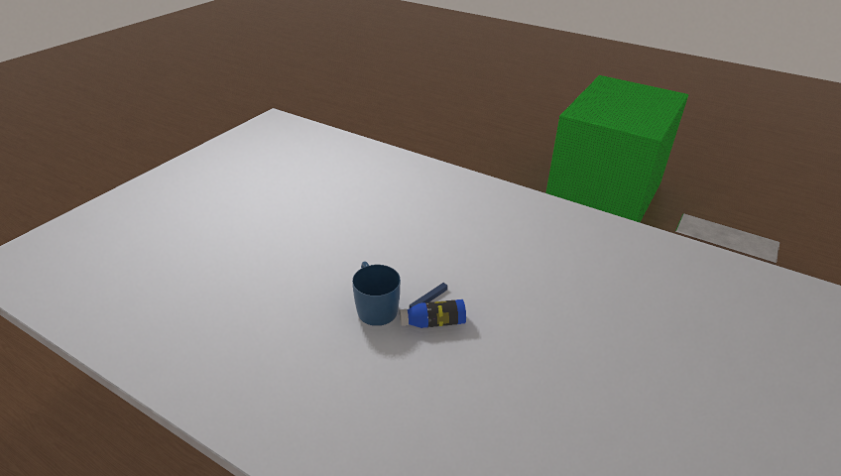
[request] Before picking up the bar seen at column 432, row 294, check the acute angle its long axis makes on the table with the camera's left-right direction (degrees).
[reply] 44
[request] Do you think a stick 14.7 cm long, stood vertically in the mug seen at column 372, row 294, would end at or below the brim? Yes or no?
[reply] no
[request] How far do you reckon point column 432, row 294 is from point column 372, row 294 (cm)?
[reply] 11.8
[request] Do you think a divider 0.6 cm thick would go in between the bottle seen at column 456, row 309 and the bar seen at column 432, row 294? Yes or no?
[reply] yes
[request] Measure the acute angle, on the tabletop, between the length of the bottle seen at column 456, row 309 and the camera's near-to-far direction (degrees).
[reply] 80
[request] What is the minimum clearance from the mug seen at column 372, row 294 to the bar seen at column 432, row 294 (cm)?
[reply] 2.0
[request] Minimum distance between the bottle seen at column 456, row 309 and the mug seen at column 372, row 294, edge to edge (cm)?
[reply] 0.7
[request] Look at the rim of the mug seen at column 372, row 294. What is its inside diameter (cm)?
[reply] 8.5
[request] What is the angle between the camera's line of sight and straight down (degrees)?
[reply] 53
